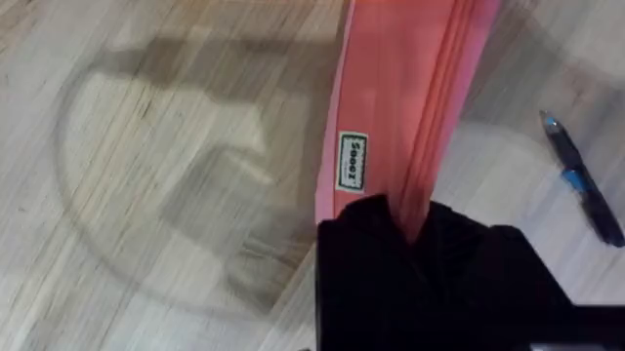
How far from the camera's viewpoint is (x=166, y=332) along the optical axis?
25.9cm

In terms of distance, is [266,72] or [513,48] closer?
[266,72]

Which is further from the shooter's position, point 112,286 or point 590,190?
point 590,190

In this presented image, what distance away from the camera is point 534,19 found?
0.267 m

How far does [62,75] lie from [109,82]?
0.027 metres

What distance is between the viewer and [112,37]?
0.720ft

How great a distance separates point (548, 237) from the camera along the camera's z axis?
0.304m

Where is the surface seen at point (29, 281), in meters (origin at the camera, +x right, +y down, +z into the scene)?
(-0.186, 0.068, 0.236)

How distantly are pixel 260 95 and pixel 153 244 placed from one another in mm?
126

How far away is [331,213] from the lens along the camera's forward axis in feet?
0.705

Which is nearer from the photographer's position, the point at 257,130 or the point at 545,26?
the point at 257,130

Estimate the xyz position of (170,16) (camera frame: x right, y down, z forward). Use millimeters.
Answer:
(-87, -102, 223)

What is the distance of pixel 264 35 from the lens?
0.235 meters

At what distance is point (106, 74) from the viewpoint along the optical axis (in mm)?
223

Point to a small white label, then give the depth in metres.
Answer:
(353, 162), 0.203 metres

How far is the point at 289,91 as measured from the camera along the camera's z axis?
244 mm

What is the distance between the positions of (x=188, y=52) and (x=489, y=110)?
22.3 cm
